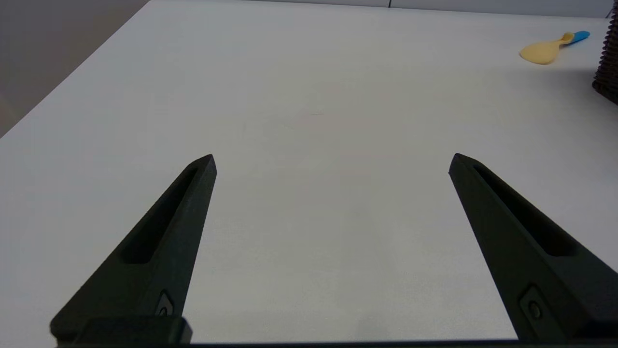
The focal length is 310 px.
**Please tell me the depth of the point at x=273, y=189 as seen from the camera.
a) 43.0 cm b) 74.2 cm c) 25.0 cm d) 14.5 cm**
c

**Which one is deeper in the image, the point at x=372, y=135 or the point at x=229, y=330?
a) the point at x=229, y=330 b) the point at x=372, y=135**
b

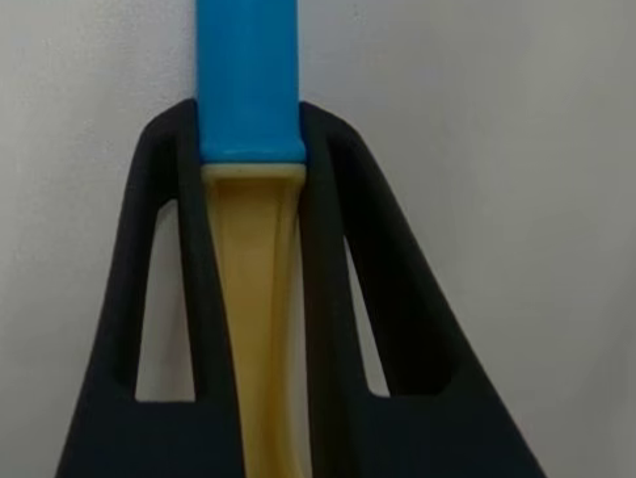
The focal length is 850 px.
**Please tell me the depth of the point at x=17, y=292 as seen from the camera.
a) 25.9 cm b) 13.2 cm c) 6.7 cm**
b

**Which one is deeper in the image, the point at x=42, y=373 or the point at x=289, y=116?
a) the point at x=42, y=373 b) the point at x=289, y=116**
a

